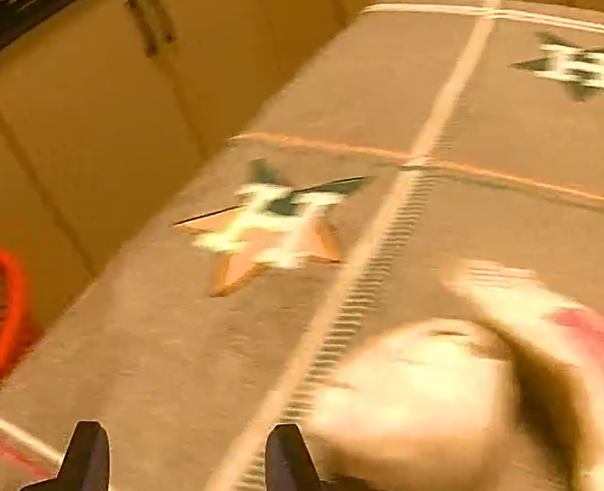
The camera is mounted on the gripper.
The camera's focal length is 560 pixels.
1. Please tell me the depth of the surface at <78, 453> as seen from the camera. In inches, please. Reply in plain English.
The camera sees the surface at <78, 453> at a depth of 3.8 inches.
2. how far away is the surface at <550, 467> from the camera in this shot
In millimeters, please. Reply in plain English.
The z-distance from the camera to the surface at <550, 467> is 176 millimeters.
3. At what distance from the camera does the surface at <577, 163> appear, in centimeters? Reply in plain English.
The z-distance from the camera to the surface at <577, 163> is 29.2 centimeters.
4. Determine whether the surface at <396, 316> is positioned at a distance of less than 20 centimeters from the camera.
No
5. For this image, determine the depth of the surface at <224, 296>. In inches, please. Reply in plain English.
Looking through the camera, the surface at <224, 296> is about 10.6 inches away.
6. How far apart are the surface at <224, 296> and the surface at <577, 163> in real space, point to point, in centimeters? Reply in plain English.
From the surface at <224, 296> to the surface at <577, 163> it is 21.4 centimeters.
